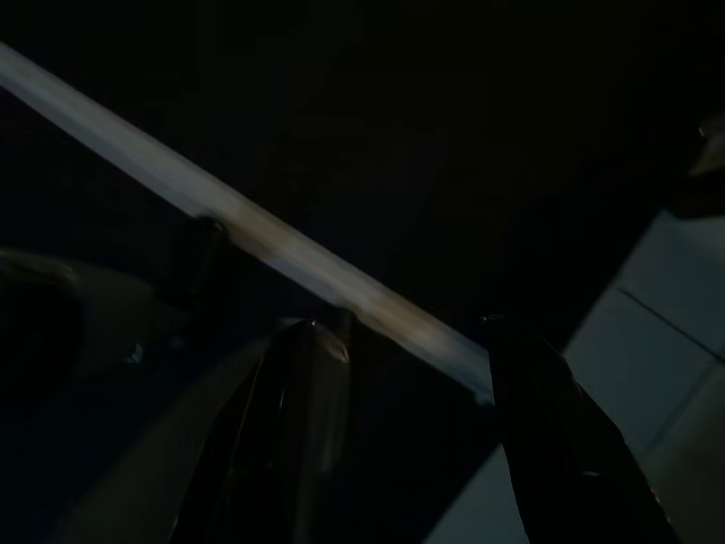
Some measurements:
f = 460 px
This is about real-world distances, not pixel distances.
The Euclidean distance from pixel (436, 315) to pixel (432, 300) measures 2 cm.
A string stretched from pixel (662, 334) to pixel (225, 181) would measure 67 cm.
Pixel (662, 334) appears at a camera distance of 67 cm.
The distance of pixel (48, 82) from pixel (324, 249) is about 47 cm.
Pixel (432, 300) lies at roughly 65 cm from the camera.
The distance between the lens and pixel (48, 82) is 66 cm.
